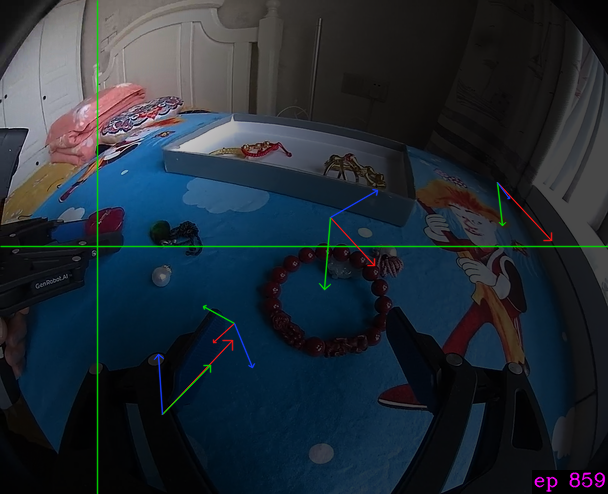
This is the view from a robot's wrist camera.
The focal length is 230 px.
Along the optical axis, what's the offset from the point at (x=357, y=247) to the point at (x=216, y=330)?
-8.2 centimeters

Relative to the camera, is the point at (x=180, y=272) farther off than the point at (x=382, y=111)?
Nope

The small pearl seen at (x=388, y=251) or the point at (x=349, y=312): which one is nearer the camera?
The point at (x=349, y=312)

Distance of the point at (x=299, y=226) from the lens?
19.7 centimeters

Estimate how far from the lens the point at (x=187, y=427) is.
8.6 centimeters

